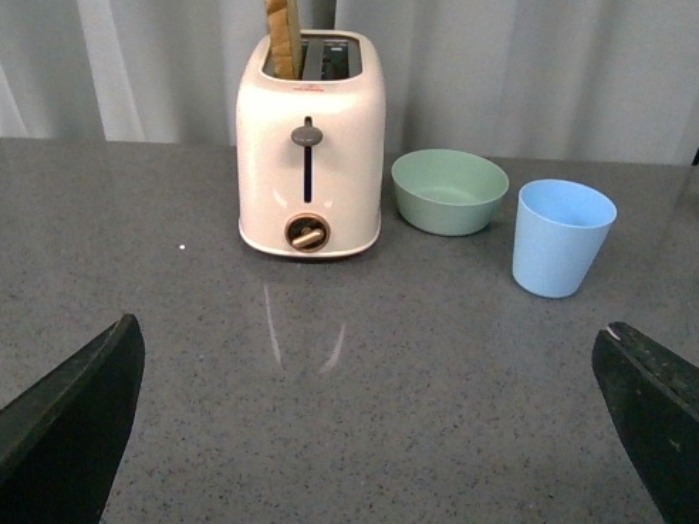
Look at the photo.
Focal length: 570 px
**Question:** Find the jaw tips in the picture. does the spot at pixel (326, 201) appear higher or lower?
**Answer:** higher

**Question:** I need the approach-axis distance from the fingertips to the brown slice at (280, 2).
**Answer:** 43.6 cm

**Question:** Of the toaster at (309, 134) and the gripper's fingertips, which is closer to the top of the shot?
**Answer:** the toaster at (309, 134)

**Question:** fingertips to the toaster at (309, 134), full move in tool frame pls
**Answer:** left 1.2 cm / down 9.3 cm / forward 33.6 cm

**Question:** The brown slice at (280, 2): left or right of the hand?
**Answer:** left

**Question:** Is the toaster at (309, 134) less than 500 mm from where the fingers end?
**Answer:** yes

